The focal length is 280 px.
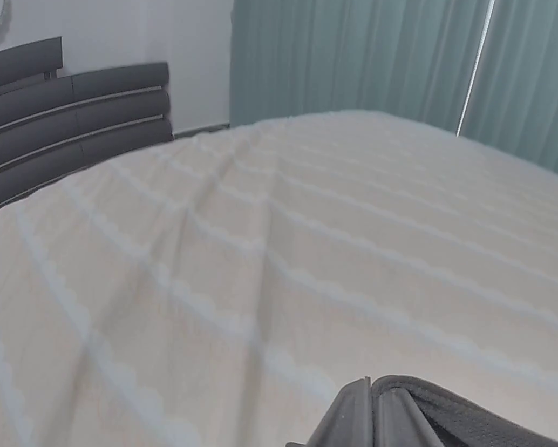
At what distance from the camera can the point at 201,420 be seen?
135mm

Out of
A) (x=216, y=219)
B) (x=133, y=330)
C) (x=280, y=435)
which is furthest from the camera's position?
(x=216, y=219)

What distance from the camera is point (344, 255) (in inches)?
10.11

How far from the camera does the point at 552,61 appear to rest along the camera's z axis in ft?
2.301

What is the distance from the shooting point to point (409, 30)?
1102 millimetres

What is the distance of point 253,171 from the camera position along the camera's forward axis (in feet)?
1.387

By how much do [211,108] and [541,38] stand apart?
6.777 feet

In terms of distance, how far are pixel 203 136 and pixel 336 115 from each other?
0.505m

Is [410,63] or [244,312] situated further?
[410,63]

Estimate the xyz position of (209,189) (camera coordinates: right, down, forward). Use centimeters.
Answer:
(-8.8, -4.2, 36.6)

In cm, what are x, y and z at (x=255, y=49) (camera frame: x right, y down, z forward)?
(-21.8, -116.5, 179.1)

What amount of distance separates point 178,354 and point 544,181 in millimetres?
894

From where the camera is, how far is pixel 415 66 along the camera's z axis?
115.1 cm

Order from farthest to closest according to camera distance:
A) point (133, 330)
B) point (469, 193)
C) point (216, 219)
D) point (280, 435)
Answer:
1. point (469, 193)
2. point (216, 219)
3. point (133, 330)
4. point (280, 435)

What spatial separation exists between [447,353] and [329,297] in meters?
0.098

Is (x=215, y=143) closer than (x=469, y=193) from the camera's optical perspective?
No

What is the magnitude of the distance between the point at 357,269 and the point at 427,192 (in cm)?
23.6

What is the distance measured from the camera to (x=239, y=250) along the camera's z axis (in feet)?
0.856

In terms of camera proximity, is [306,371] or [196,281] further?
[196,281]

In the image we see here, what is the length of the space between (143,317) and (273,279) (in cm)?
10.2

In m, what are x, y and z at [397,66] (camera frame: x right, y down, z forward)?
(0.540, -0.804, 1.210)

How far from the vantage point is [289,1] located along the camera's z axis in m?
1.482

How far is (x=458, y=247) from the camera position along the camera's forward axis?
0.265m
